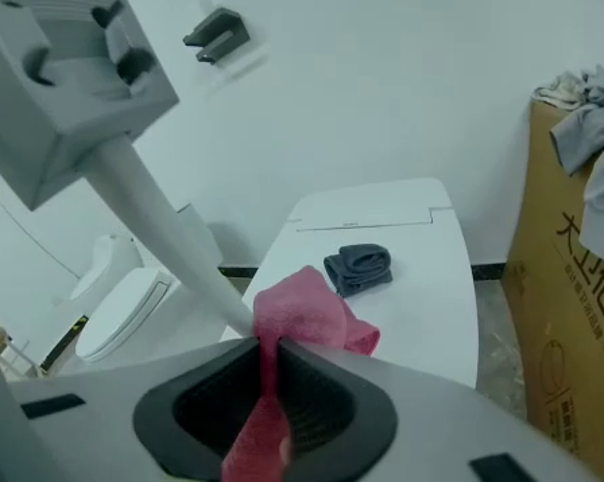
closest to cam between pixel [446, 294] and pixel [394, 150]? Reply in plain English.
Pixel [446, 294] is closer to the camera.
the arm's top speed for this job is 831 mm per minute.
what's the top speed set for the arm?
831 mm per minute
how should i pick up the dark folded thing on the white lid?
pinch it gently across the folds and lift straight up so it doesn't come undone.
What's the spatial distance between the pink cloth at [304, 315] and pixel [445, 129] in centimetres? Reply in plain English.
Looks like 62.7 cm.
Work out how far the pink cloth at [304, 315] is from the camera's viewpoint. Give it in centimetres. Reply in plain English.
Looks like 11.2 cm.
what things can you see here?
toilets, cloths, a cardboard box, a grey wall bracket
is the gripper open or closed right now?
it's closed, with something pinched between its fingers.
